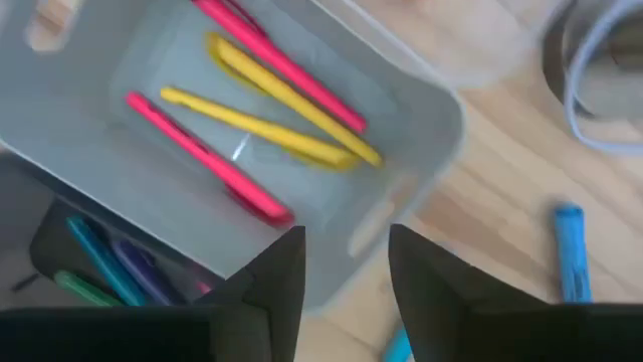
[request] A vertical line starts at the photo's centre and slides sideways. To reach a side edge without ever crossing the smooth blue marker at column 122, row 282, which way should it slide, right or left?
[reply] right
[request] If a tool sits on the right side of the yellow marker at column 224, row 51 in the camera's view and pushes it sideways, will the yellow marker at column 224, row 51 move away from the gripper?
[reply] yes
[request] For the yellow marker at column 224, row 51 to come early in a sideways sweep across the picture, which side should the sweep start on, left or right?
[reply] left
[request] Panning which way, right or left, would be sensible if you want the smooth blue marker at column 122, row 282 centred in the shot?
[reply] left
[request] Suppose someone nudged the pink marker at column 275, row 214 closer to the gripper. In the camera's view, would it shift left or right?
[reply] right
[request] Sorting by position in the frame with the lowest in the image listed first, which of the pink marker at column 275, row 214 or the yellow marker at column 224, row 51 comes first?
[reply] the pink marker
